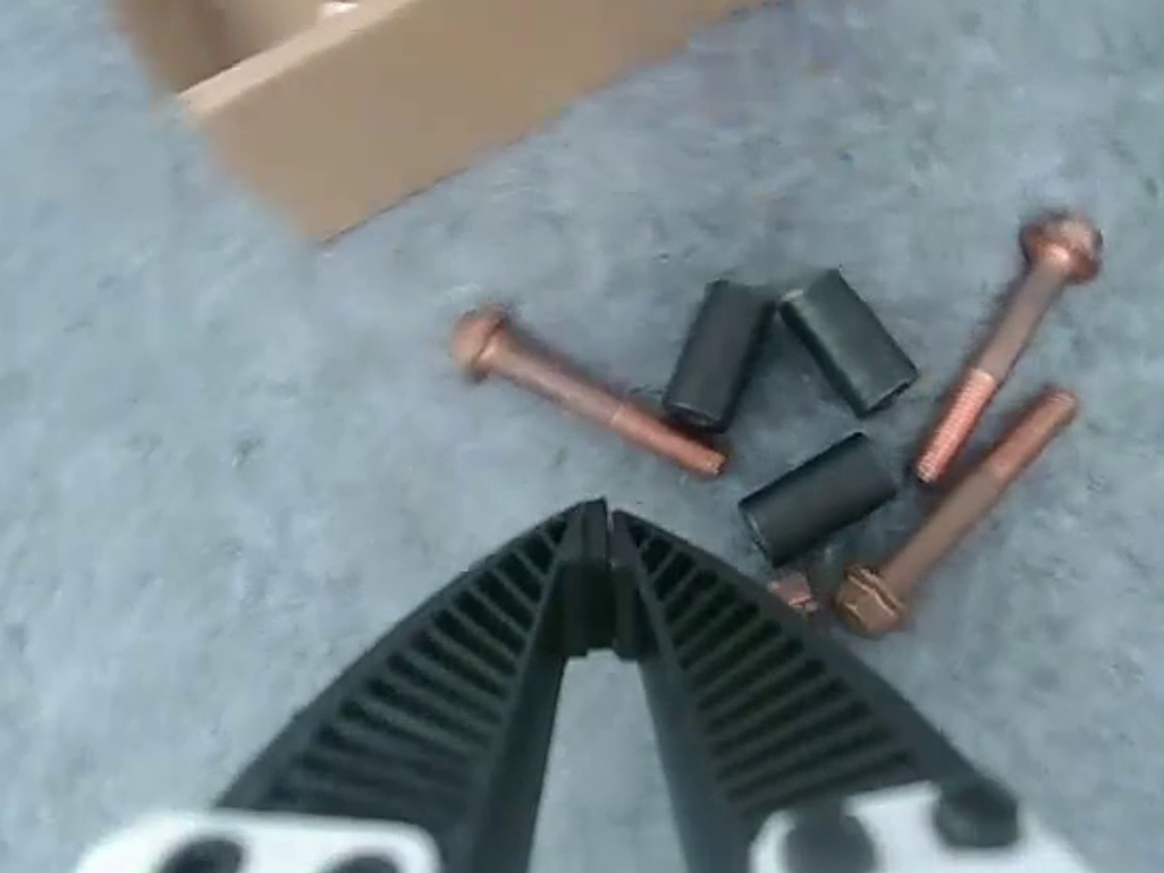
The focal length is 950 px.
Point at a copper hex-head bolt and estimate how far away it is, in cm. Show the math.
Pixel: (874, 595)
Endpoints: (847, 626), (1049, 388)
Apparent size = √((1049 − 847)² + (626 − 388)²) = 312 px
Actual size ≈ 7.6 cm
Distance = focal length × actual size / apparent size = 950 × 7.6 / 312 = 23.1 cm
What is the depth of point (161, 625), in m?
0.239
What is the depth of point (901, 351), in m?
0.229
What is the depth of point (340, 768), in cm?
8.0
